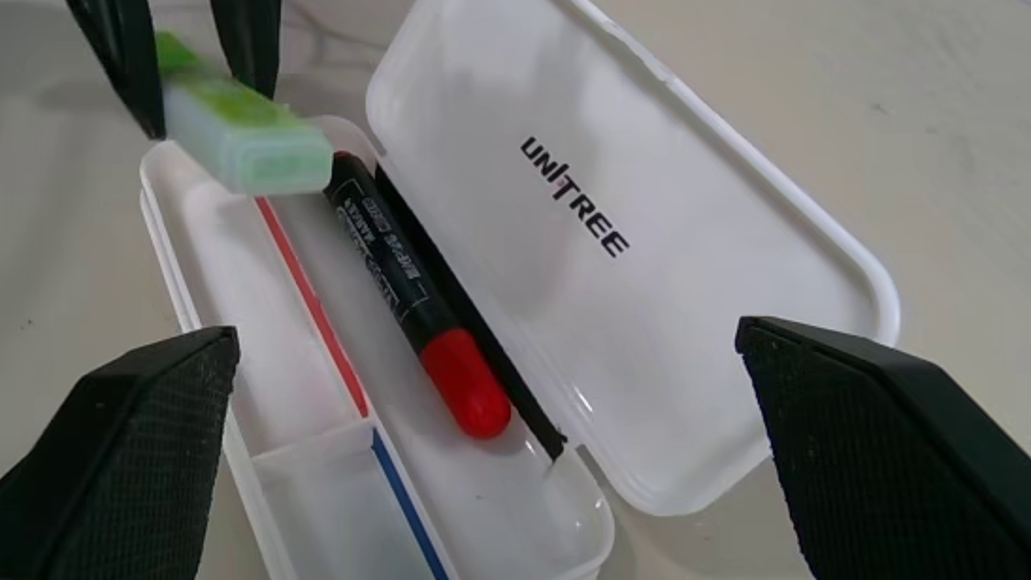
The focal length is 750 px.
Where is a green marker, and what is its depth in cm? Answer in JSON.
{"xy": [247, 142], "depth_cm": 18.3}
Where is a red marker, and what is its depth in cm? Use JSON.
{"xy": [449, 354], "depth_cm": 23.5}
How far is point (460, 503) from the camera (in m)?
0.215
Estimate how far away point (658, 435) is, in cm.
21.0
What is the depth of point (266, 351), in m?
0.240
